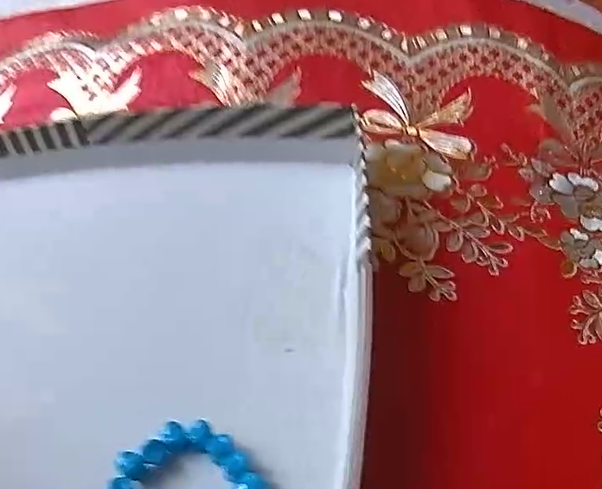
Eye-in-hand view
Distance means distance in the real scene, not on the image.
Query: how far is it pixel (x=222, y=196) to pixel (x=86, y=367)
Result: about 11.0 cm
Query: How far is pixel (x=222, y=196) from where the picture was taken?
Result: about 26.8 cm
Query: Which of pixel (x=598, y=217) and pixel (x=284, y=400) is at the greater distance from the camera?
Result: pixel (x=598, y=217)
